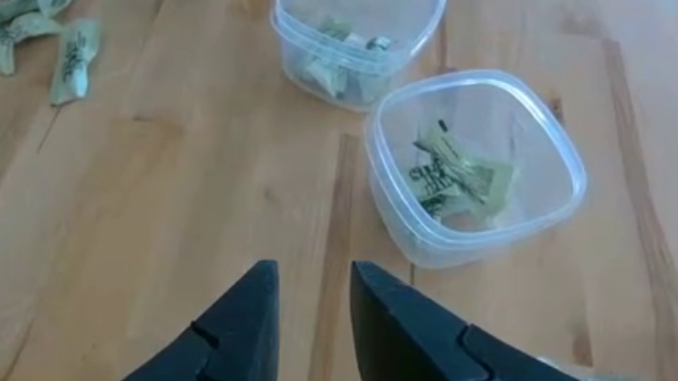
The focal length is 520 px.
The camera sees point <288, 229> at a depth of 268 mm.
The picture puts point <129, 57> at a depth of 311 mm.
The distance of point <296, 246> from point <102, 8> is about 212 mm.
Between point <170, 150> and point <394, 184>, the object deeper in the scene is point <170, 150>.
Going straight from point <129, 57> to point <288, 229> covers 152 mm.
Comparing point <102, 8> with point <296, 246>, the object at greater depth is point <102, 8>.
Measured from the camera, point <259, 243> is 261 mm away.
The estimated distance from point <394, 184> to point <170, 150> is 132 mm.
